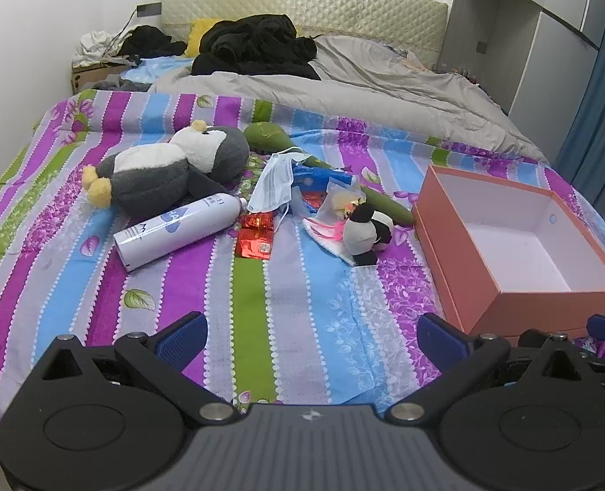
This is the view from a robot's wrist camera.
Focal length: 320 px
Could you estimate how far the small panda plush seen at [367, 232] is from the camera? Answer in a sentence.
The small panda plush seen at [367, 232] appears at a camera distance of 47 cm.
Which has the larger depth value, the wardrobe seen at [530, 42] or the face mask seen at [272, 182]? Answer in a sentence.
Comparing the face mask seen at [272, 182] and the wardrobe seen at [530, 42], the more distant object is the wardrobe.
Guess how far the long green plush seen at [269, 137] is from the lens. Answer in a sentence.
The long green plush seen at [269, 137] has a depth from the camera of 71 cm.
How far off is the white spray bottle seen at [180, 230] from the small panda plush seen at [367, 232]? Answer in a sentence.
The Euclidean distance from the small panda plush seen at [367, 232] to the white spray bottle seen at [180, 230] measures 28 cm.
quick q: pixel [72, 441] farther from cam than the red packet seen at [255, 238]? (Y/N)
N
Depth reading at the white spray bottle seen at [180, 230]? Answer in a sentence.
Looking through the camera, the white spray bottle seen at [180, 230] is about 46 cm away.
Tell me which of pixel [143, 292] and pixel [162, 72] is more distant from the lens. Answer in a sentence.
Comparing pixel [162, 72] and pixel [143, 292], the more distant object is pixel [162, 72].
